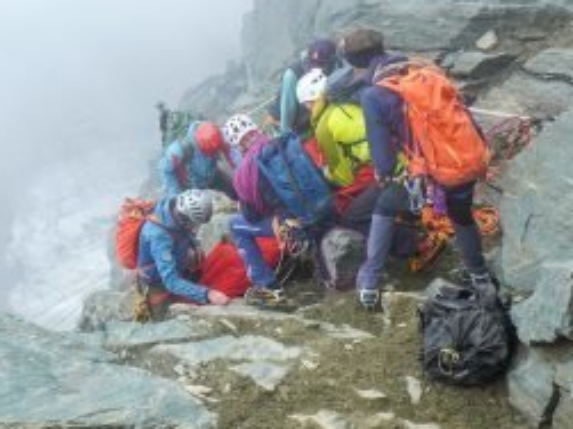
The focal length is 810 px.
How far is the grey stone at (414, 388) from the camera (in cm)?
869.9
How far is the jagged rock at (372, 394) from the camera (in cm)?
874.2
